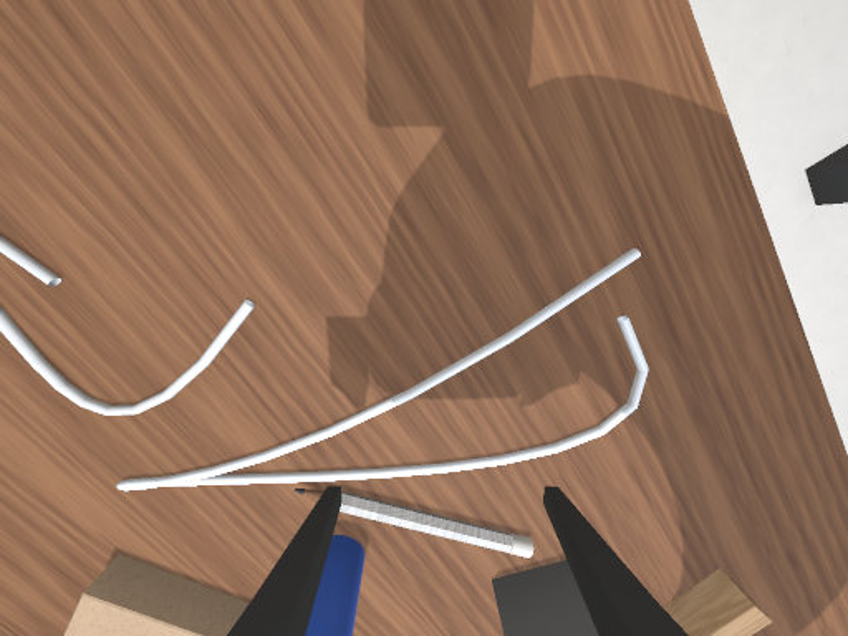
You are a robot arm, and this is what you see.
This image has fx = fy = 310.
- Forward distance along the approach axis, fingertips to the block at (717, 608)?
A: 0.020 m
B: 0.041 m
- B
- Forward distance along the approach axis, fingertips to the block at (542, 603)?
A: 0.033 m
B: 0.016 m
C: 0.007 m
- A
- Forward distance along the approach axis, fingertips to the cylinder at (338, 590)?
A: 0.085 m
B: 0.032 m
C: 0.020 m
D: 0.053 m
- C
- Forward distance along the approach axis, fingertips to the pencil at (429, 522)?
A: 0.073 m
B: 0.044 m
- B
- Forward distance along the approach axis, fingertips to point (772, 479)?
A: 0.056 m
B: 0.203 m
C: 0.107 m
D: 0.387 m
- A
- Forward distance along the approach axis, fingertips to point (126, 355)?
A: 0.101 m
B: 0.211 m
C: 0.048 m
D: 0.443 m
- C
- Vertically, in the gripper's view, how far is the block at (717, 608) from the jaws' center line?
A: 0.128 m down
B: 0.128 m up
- A
